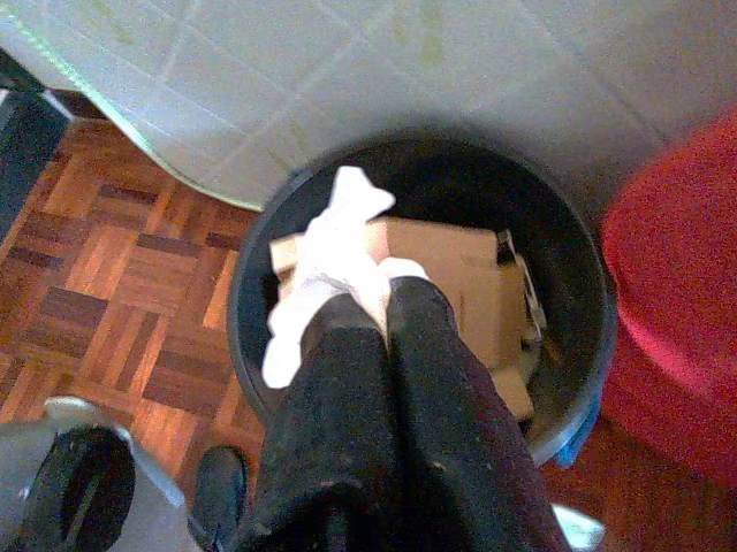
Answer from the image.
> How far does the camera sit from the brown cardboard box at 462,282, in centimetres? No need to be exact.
About 45 cm from the camera.
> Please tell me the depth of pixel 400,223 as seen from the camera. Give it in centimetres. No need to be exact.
Roughly 46 cm.
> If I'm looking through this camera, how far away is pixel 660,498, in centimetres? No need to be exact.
Pixel 660,498 sits about 54 cm away.
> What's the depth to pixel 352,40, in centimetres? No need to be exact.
The camera is 35 cm from pixel 352,40.
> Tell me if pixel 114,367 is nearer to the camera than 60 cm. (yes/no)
no
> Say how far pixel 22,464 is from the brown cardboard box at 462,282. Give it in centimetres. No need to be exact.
It comes to 36 cm.
